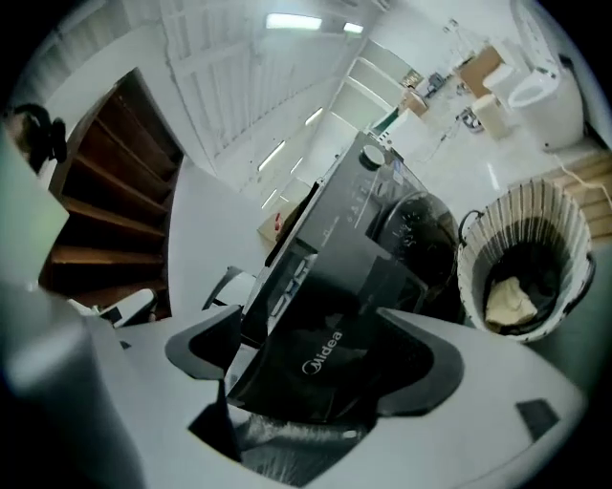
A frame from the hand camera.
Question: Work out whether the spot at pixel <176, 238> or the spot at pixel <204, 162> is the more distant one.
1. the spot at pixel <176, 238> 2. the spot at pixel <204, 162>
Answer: 2. the spot at pixel <204, 162>

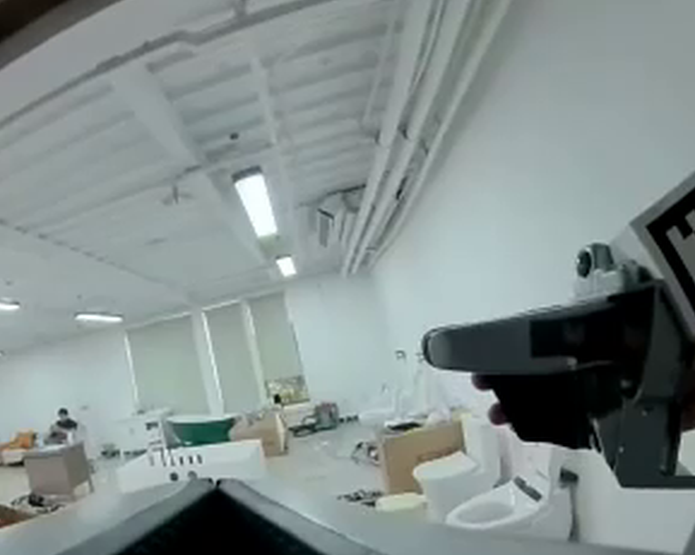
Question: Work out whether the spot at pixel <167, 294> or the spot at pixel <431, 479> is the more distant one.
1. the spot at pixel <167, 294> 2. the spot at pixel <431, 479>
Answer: 1. the spot at pixel <167, 294>

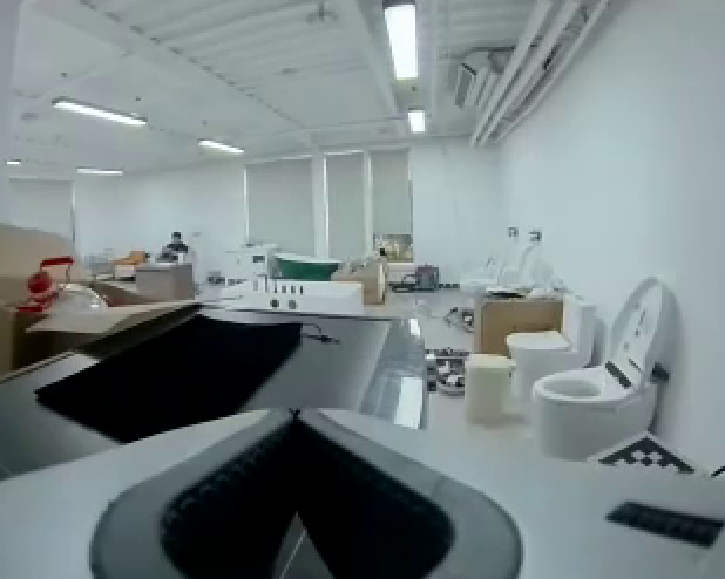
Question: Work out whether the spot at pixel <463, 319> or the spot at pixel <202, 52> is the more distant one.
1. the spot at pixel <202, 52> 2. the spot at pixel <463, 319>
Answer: 2. the spot at pixel <463, 319>

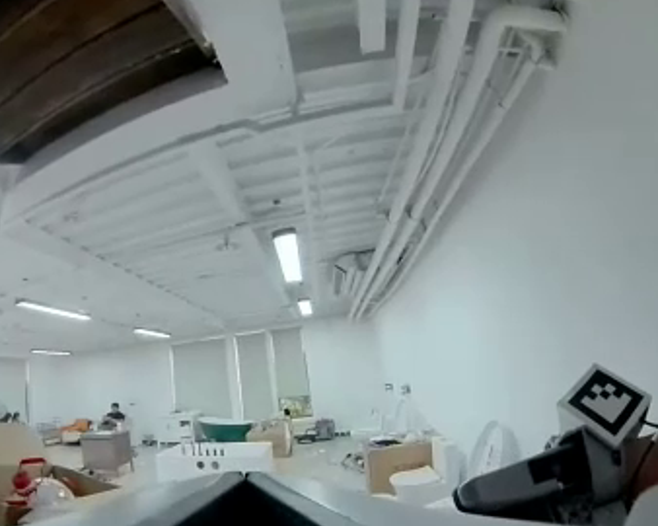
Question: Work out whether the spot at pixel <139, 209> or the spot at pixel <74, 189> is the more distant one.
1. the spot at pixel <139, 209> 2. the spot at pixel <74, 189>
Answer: 1. the spot at pixel <139, 209>

